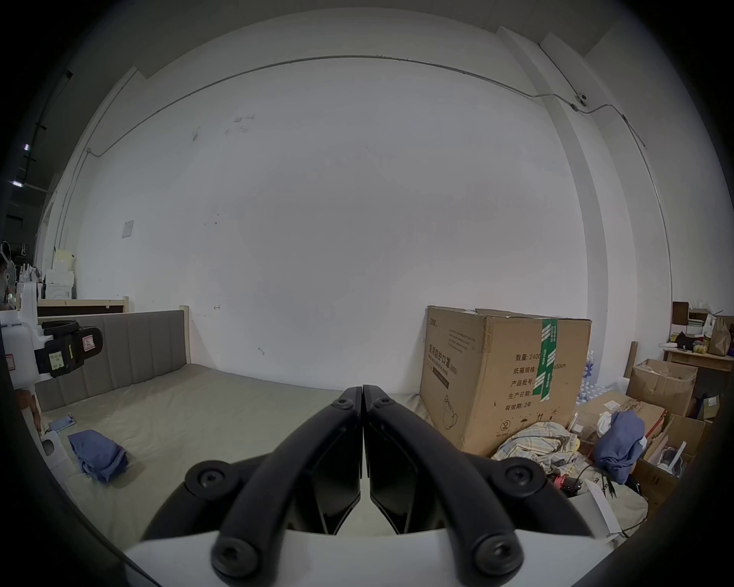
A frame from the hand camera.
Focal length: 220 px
From the viewpoint of this shot, is pixel x=420, y=323 under 200 cm away? -> yes
Need depth of pixel x=408, y=258 from the camera. -> 114.5 cm
How far away from the viewer does pixel x=224, y=287 sit? -> 114.3 cm
Pixel x=267, y=252 — depth? -> 114.7 cm
